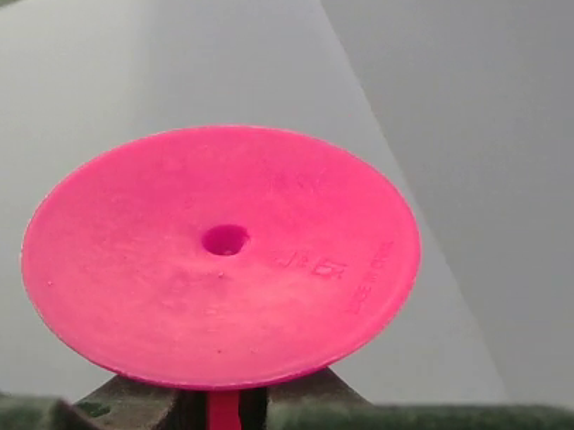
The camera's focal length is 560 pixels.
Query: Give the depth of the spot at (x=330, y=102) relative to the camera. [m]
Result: Somewhere near 0.82 m.
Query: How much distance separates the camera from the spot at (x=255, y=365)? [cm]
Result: The spot at (x=255, y=365) sits about 8 cm away.
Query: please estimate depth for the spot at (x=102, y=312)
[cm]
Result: Looks like 9 cm.
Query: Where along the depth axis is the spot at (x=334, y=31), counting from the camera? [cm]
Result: The camera is 83 cm from the spot at (x=334, y=31).
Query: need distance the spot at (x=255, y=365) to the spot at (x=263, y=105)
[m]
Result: About 0.71 m apart.
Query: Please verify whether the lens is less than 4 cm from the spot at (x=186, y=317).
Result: nope
